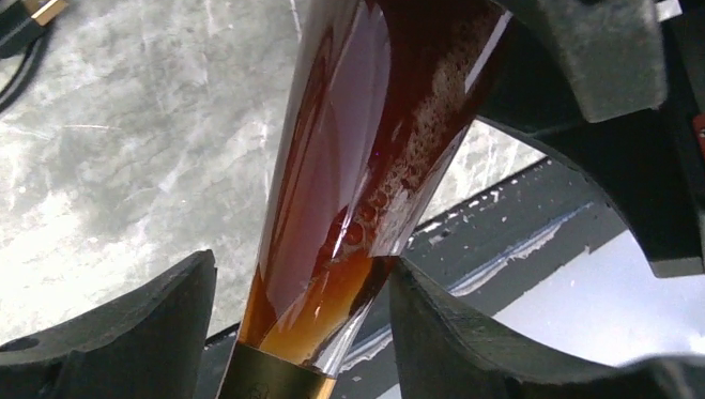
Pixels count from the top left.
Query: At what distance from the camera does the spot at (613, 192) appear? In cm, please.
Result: 14.3 centimeters
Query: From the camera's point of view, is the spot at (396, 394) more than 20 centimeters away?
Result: yes
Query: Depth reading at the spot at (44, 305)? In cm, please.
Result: 19.7 centimeters
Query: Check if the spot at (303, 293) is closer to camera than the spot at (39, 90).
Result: yes
